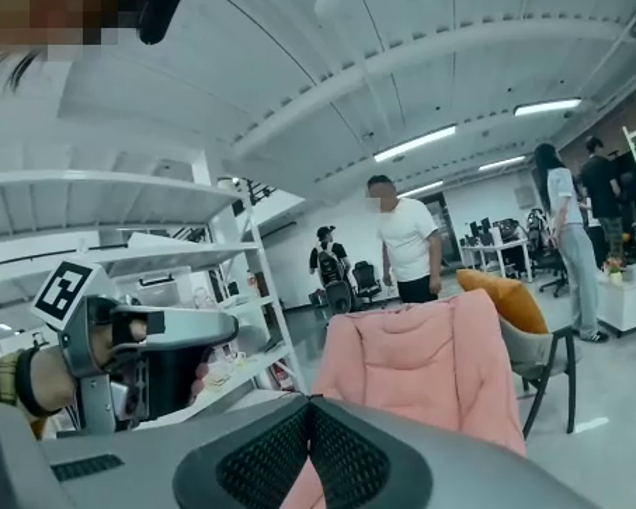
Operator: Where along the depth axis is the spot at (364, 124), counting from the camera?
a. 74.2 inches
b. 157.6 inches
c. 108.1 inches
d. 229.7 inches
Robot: c. 108.1 inches
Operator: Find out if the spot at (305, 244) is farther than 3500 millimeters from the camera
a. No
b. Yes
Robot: b. Yes
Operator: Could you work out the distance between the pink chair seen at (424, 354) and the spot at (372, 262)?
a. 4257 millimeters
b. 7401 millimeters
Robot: a. 4257 millimeters
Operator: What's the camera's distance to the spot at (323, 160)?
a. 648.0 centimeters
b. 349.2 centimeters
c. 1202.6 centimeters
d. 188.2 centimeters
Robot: b. 349.2 centimeters
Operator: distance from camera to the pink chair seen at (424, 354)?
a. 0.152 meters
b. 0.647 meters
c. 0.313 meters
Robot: b. 0.647 meters
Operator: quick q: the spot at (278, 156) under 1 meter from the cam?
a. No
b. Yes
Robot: a. No
